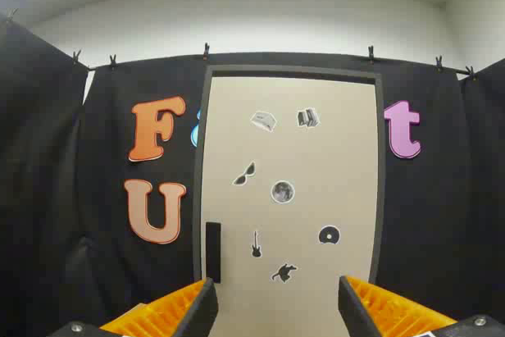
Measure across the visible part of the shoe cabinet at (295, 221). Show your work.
Actual size ≈ 36.3 cm
Opposite edges: (200, 218), (381, 224)
Size in pixels = sqrt((381 - 200)^2 + (224 - 218)^2) = 181 px
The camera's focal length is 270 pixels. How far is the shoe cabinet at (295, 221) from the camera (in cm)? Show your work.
Distance = focal length * actual size / size in pixels = 270 * 36.3 / 181 = 54.1 cm
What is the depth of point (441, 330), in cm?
6.8
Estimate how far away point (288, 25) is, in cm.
161.2
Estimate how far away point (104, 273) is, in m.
1.06
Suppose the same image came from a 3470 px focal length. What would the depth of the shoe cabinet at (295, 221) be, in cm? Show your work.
Distance = focal length * actual size / size in pixels = 3470 * 36.3 / 181 = 695.9 cm
